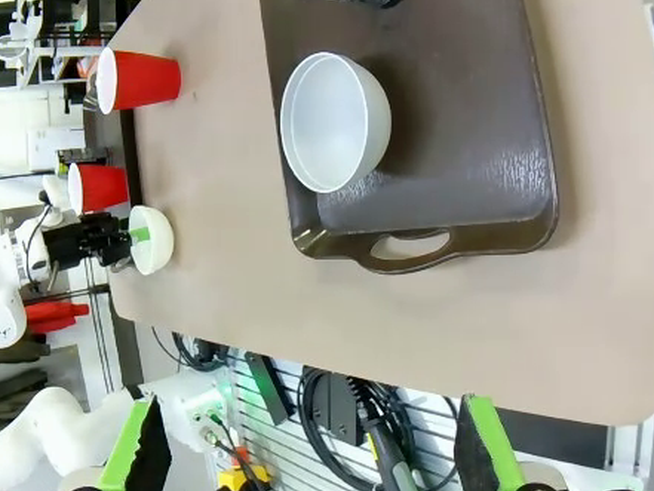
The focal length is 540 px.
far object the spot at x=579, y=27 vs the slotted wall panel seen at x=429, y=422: slotted wall panel seen at x=429, y=422
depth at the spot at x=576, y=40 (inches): 12.1
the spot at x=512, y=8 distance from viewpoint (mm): 336
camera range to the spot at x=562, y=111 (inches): 12.8
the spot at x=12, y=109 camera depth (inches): 154.8
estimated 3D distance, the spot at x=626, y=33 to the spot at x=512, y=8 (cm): 8.7
